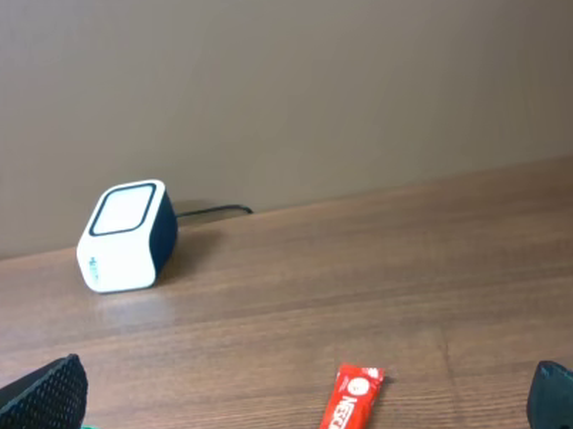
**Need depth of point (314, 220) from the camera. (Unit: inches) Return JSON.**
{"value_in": 23.3}

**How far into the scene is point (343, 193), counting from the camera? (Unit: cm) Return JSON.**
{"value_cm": 63.6}

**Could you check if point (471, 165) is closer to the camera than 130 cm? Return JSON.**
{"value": true}

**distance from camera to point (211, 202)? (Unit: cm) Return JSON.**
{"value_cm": 65.6}

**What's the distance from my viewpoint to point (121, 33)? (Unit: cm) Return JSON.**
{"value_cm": 55.9}

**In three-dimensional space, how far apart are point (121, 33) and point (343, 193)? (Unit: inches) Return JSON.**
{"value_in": 13.5}

